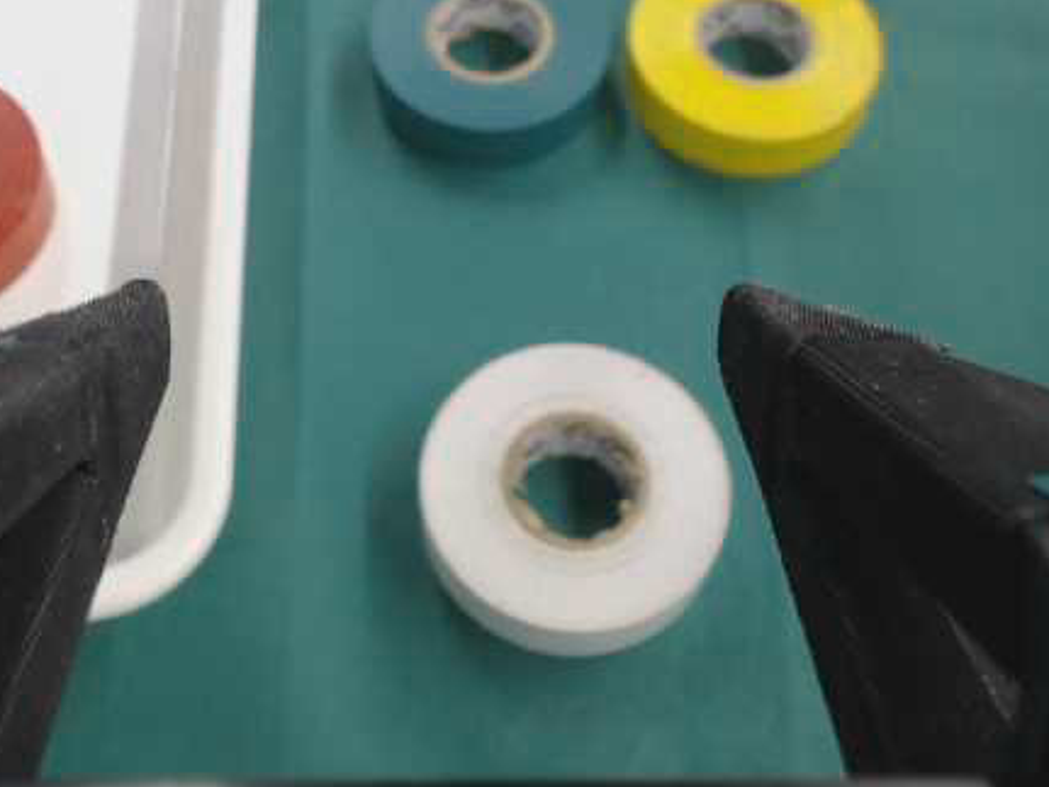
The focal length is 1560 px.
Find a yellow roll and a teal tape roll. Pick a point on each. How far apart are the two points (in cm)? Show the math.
Yellow roll: at (733, 120), depth ≈ 45.0 cm
Teal tape roll: at (453, 105), depth ≈ 45.1 cm
Gap across the image ≈ 8.0 cm
Depth gap = 45.1 - 45.0 = 0.1 cm
Straight-line distance = sqrt(gap across the image^2 + depth gap^2) = sqrt(8.0^2 + 0.1^2) = 8.0 cm
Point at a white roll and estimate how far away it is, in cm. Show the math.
Pixel: (551, 593)
Edge pixels: (574, 344), (574, 654)
Size in the image = 654 - 344 = 310 px
True size ≈ 8.0 cm
Depth = focal length * true size / size in the image = 1560 * 8.0 / 310 = 40.3 cm
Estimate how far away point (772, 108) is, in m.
0.452
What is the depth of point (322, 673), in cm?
38.3
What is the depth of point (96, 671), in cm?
38.2
